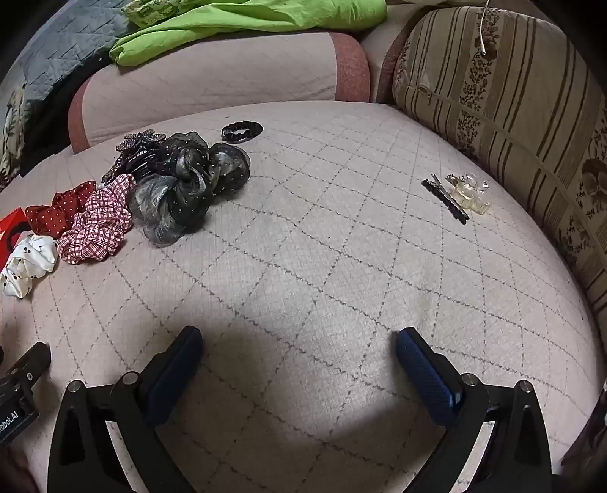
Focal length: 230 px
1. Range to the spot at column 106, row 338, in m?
approx. 0.098 meters
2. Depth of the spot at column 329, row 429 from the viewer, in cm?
approx. 8.0 centimeters
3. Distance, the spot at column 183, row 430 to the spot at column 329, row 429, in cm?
approx. 6.6 centimeters
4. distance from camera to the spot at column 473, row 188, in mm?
approx. 178 millimeters
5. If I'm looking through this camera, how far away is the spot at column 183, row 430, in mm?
approx. 75 millimeters
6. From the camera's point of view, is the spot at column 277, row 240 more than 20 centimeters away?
no
